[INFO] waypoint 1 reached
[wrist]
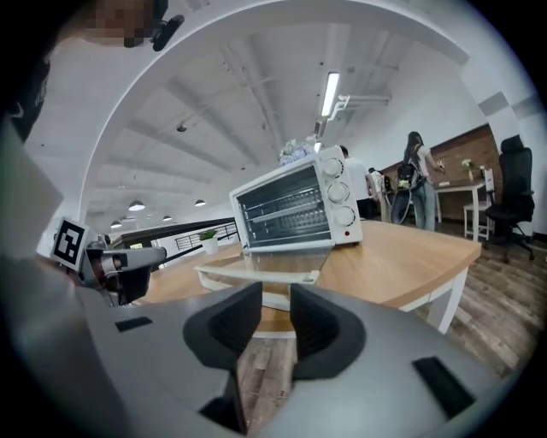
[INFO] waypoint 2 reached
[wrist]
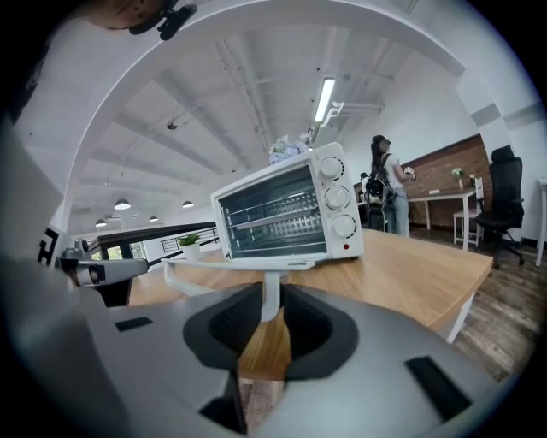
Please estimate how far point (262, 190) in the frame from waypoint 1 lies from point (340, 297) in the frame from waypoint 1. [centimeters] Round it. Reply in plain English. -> Looks like 42 cm.
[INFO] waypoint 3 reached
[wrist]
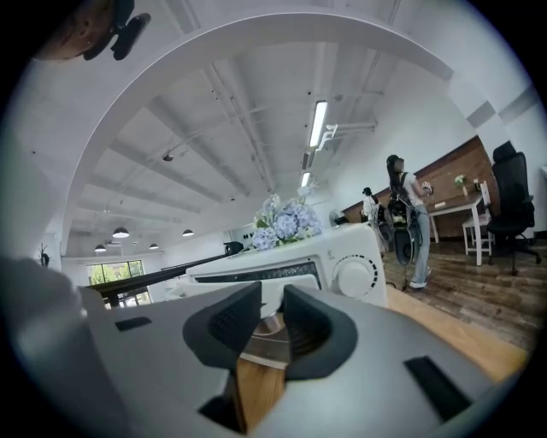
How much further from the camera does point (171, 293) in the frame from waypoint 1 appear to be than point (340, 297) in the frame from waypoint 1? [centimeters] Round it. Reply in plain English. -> Estimated 21 cm.
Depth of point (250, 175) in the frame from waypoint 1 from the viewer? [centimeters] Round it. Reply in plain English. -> Maybe 625 cm.
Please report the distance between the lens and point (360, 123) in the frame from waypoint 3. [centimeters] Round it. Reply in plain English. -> I'd estimate 216 cm.
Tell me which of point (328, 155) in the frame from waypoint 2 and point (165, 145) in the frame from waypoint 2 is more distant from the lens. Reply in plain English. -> Looks like point (165, 145) in the frame from waypoint 2.
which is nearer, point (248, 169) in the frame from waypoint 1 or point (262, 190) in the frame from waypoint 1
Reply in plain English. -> Should be point (262, 190) in the frame from waypoint 1.
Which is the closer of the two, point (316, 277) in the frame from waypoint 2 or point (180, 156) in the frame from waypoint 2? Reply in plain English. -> Closer: point (316, 277) in the frame from waypoint 2
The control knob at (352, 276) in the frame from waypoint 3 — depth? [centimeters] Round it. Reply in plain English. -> That's 12 cm.
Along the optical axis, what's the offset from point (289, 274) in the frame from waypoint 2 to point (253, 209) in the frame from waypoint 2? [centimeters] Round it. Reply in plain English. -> Something like 11 cm.
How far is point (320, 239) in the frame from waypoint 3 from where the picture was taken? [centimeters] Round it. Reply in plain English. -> Approximately 16 cm.
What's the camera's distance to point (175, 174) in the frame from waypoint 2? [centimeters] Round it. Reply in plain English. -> Somewhere near 462 cm.
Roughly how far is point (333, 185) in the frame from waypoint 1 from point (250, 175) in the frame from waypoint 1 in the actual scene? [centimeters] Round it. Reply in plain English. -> roughly 650 cm
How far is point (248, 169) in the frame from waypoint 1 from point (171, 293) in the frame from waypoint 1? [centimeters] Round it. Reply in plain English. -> Straight line: 665 cm.
